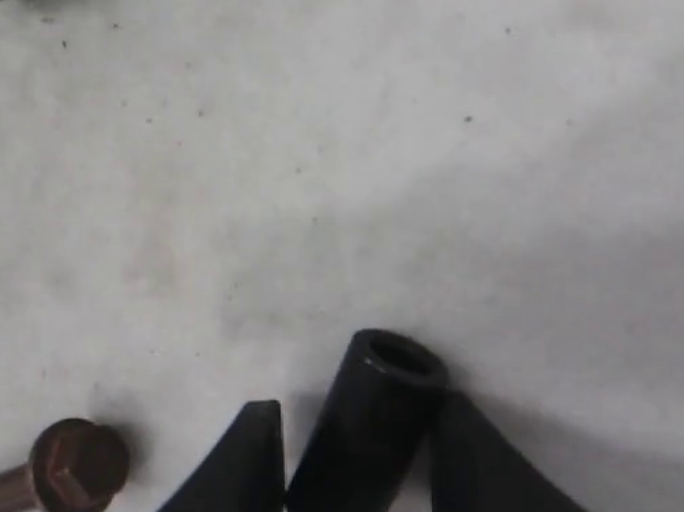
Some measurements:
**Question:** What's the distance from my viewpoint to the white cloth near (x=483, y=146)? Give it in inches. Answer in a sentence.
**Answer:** It's roughly 4.2 inches from the lens.

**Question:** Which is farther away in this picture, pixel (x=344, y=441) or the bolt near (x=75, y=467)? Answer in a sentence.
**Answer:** The more distant is the bolt near (x=75, y=467).

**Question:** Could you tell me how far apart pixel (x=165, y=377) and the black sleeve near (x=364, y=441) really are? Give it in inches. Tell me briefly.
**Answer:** 1.9 inches or so.

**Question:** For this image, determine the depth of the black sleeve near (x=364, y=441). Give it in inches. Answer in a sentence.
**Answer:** The black sleeve near (x=364, y=441) sits about 4.1 inches away.

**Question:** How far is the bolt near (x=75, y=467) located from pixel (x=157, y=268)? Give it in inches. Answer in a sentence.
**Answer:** I get 1.6 inches.

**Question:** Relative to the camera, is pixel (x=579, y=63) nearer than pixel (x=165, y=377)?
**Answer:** yes

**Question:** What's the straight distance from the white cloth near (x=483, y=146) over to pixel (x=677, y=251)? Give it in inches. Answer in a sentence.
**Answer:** It comes to 1.3 inches.

